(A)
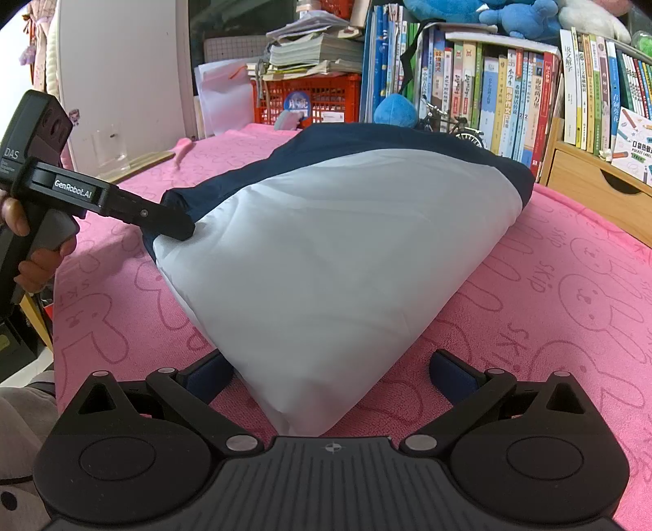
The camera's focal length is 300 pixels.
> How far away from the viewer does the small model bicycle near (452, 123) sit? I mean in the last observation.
45.3 centimeters
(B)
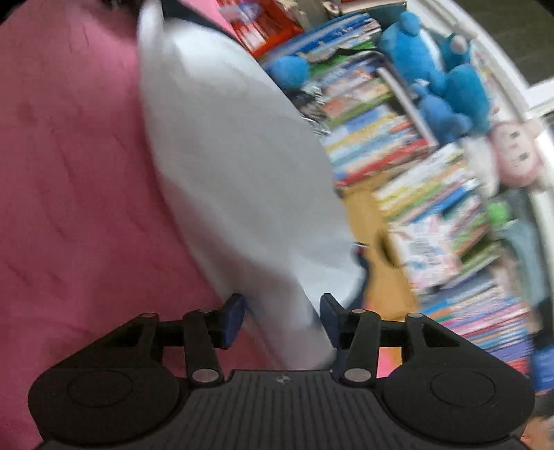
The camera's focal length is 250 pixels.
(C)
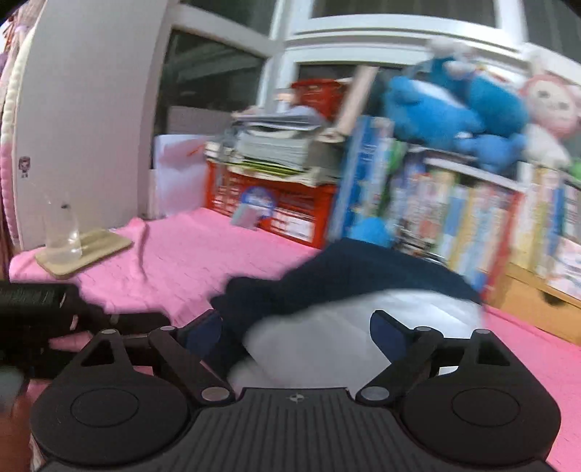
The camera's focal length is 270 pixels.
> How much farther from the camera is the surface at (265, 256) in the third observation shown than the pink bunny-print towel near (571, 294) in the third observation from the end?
29.1 centimeters
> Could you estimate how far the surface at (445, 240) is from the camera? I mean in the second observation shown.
39.3 centimeters
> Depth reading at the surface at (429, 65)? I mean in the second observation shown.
38.2 centimeters
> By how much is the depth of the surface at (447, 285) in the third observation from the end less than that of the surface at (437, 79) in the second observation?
23.8 centimeters
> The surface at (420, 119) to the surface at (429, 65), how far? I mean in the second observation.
13.3 centimeters
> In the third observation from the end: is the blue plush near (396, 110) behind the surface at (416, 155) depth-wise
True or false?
True
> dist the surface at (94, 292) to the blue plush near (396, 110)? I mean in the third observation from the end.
49.4 centimeters
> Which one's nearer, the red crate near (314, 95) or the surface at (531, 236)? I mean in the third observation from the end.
The surface at (531, 236)
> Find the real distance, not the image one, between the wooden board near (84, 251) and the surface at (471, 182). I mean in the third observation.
70.2 centimeters
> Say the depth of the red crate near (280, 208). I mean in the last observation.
59.1 centimeters
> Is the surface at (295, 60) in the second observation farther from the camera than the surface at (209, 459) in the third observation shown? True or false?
True
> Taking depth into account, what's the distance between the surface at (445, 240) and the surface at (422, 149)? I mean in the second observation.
16.4 centimeters
